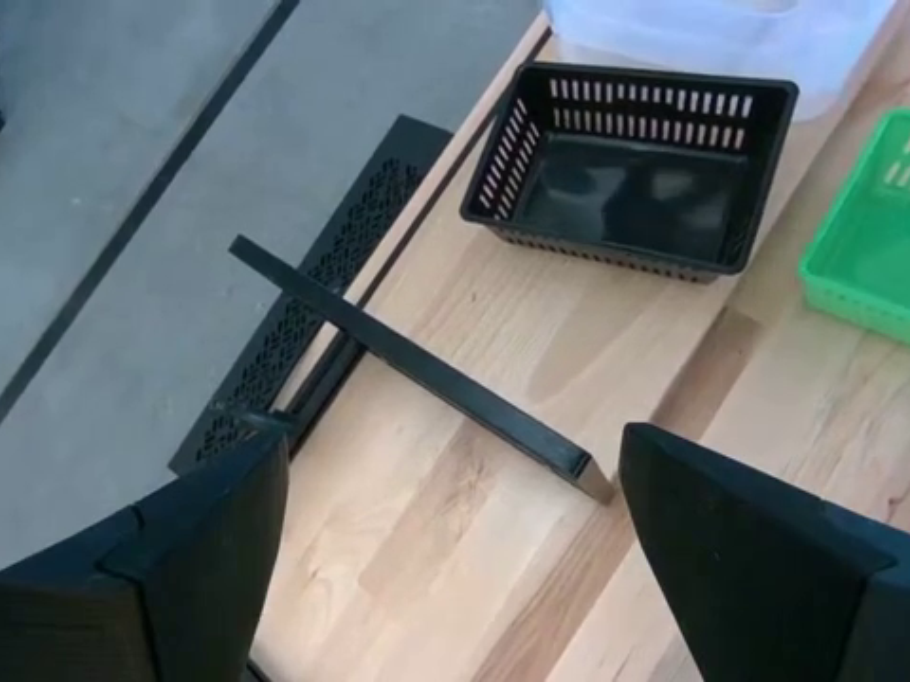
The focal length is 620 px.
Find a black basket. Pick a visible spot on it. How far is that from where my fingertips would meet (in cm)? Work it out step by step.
Where the fingertips would meet: at (451, 454), depth ≈ 11.0 cm
Black basket: at (626, 169), depth ≈ 40.0 cm
Forward = object depth − fingertip depth = 40.0 − 11.0 = 29.0 cm
Right of the fingertips ≈ 14.1 cm
Down from the fingertips ≈ -13.5 cm
Straight-line distance = √(forward² + right² + down²) = √(29.0² + 14.1² + (-13.5)²) = 35.0 cm
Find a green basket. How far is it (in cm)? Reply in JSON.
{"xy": [901, 254], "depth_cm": 36.5}
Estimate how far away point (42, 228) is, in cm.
201.1
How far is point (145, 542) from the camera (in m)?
0.065
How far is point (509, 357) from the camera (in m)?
0.388
